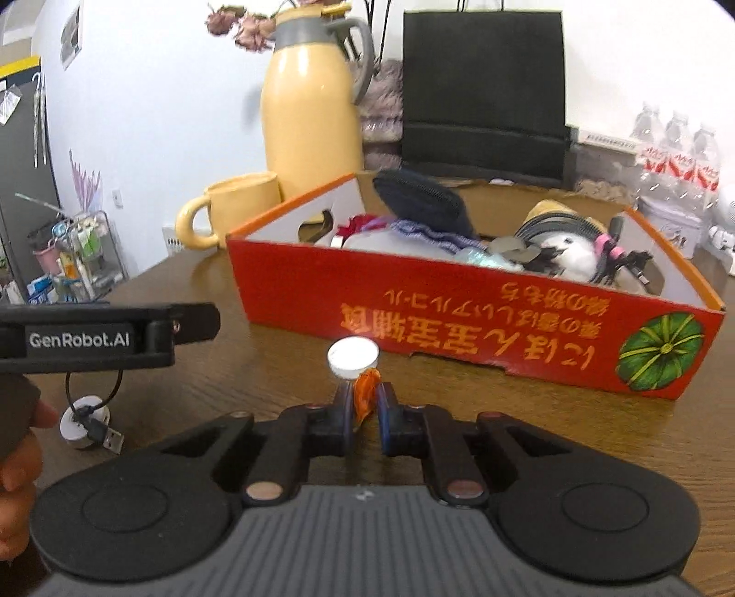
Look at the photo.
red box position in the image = 460,317
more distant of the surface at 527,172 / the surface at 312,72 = surface at 527,172
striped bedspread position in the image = Not in this picture
